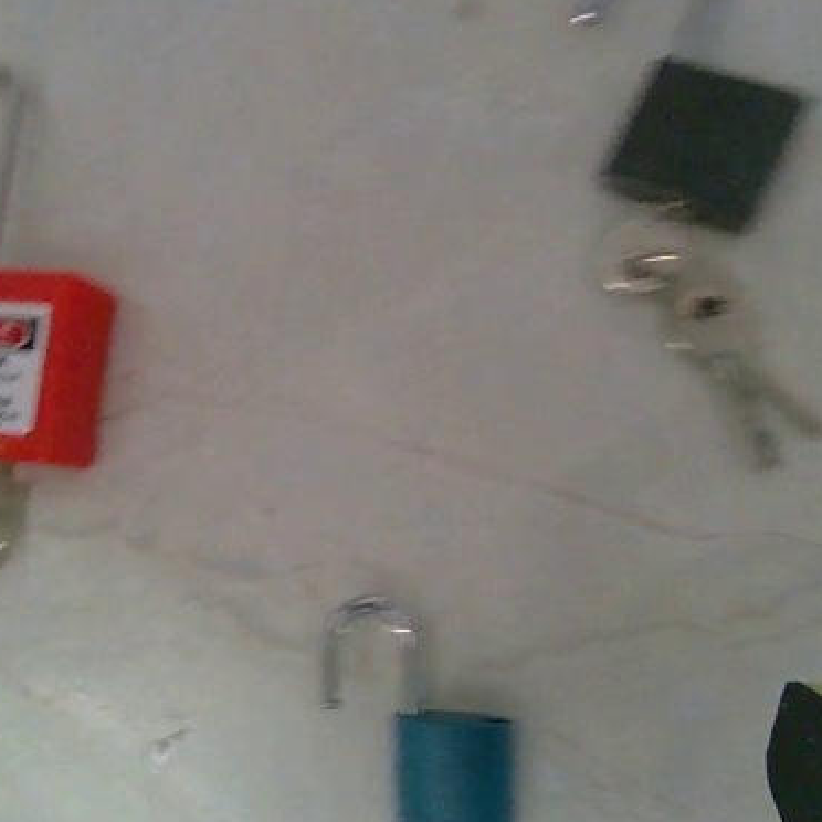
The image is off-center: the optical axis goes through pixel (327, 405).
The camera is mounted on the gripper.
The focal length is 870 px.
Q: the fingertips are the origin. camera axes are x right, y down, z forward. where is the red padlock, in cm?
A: [-7.4, -4.3, 10.8]
